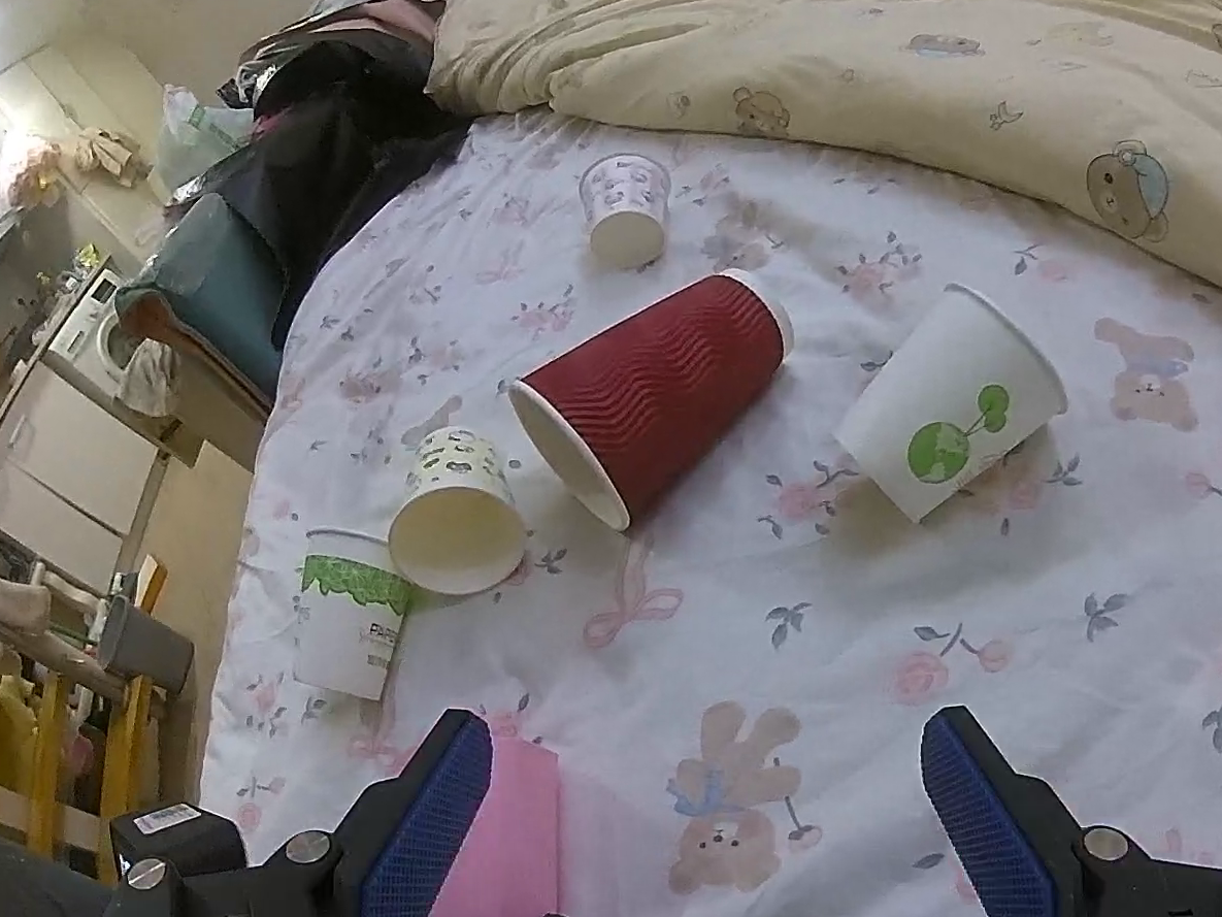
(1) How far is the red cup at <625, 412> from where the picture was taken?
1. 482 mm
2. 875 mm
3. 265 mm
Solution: 3. 265 mm
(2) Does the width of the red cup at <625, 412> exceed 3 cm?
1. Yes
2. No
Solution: 1. Yes
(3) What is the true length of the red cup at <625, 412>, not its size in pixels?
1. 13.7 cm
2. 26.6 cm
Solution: 1. 13.7 cm
